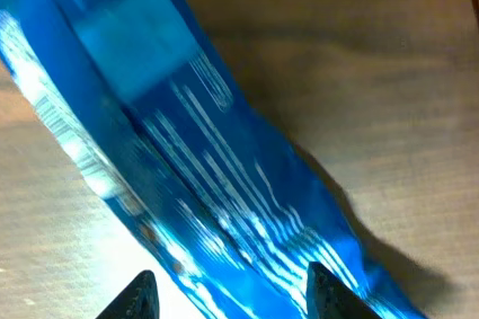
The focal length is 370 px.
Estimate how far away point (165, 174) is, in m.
0.099
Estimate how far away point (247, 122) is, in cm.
10.3
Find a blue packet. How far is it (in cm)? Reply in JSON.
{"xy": [197, 173], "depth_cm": 10.1}
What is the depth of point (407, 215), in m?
0.129
